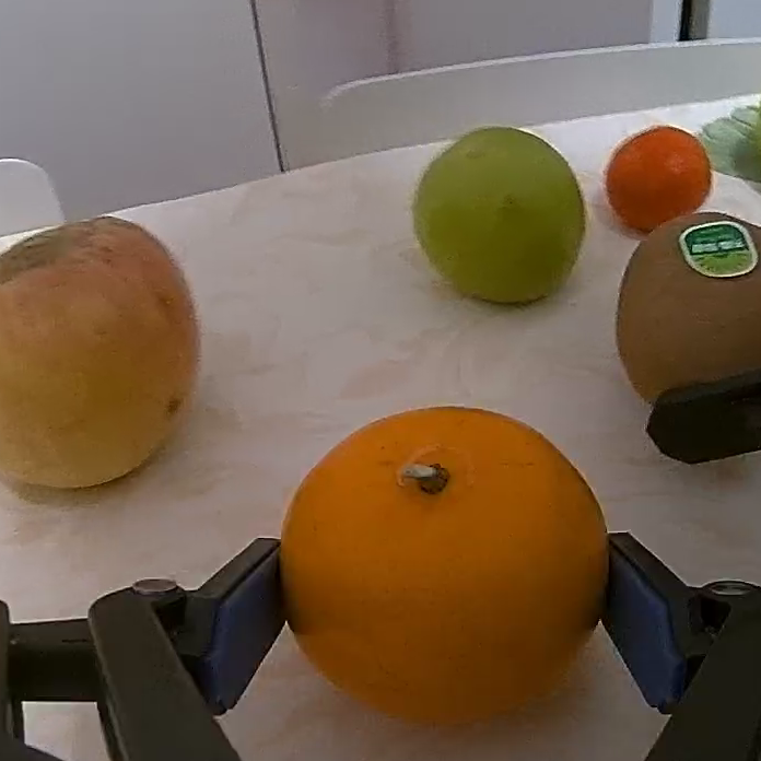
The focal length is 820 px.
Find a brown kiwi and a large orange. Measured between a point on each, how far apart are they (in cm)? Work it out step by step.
Brown kiwi: pixel (683, 328), depth ≈ 18.3 cm
Large orange: pixel (441, 546), depth ≈ 12.2 cm
Offset in the image plane ≈ 6.6 cm
Depth offset = 18.3 − 12.2 = 6.1 cm
Straight-line distance = √(offset in the image plane² + depth offset²) = √(6.6² + 6.1²) = 9.0 cm
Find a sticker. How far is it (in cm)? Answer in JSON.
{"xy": [719, 249], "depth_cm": 18.7}
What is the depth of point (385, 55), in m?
1.177
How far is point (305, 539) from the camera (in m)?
0.131
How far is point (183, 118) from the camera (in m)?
1.157
